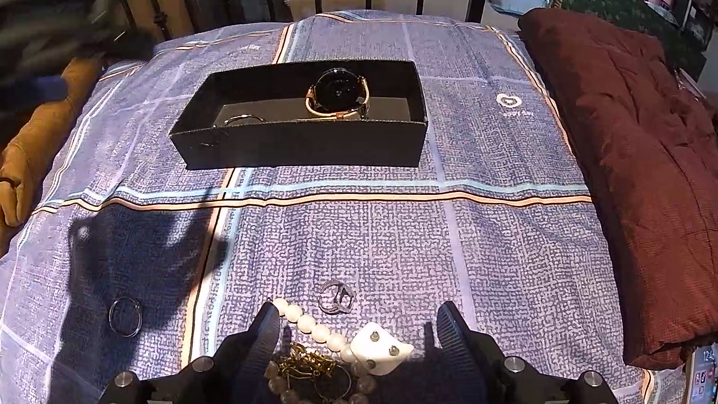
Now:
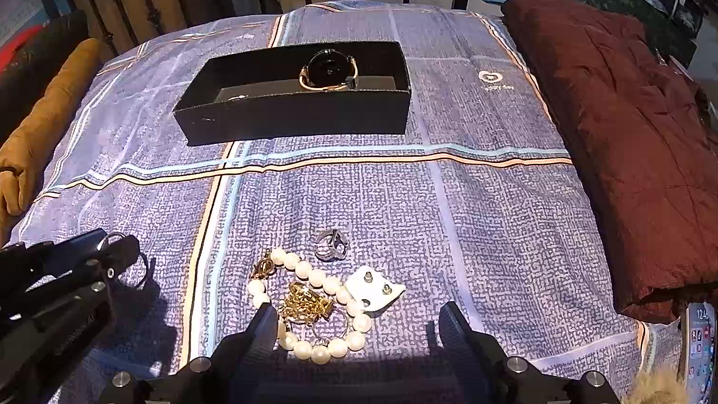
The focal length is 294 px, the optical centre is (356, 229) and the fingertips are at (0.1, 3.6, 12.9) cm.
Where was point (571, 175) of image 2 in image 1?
[590, 216]
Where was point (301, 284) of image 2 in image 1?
[303, 338]
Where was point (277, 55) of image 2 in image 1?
[283, 70]
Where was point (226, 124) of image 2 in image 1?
[226, 149]
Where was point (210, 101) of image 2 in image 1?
[210, 121]
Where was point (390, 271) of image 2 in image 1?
[398, 328]
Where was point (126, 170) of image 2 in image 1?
[122, 193]
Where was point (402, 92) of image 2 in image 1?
[417, 124]
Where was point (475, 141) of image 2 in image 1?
[492, 176]
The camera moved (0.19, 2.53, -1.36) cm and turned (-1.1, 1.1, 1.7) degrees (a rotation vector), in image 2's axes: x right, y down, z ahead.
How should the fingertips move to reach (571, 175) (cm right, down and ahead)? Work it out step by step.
In image 1: (590, 216)
Lens distortion: too large to triangulate
Estimated depth ~ 19.1 cm
Right of the camera ~ 17.8 cm
Down from the camera ~ -4.4 cm
From the fingertips = (right, down, depth) - fingertips = (17.8, -4.4, 19.1) - (0.1, 3.6, 12.9) = (17.7, -8.0, 6.2) cm
Between the fingers? no
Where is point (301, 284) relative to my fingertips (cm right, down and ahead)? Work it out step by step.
In image 1: (303, 338)
Lens distortion: too large to triangulate
Estimated depth ~ 15.9 cm
Right of the camera ~ -3.1 cm
Down from the camera ~ 3.1 cm
From the fingertips = (right, down, depth) - fingertips = (-3.1, 3.1, 15.9) - (0.1, 3.6, 12.9) = (-3.2, -0.5, 3.0) cm
Between the fingers? no
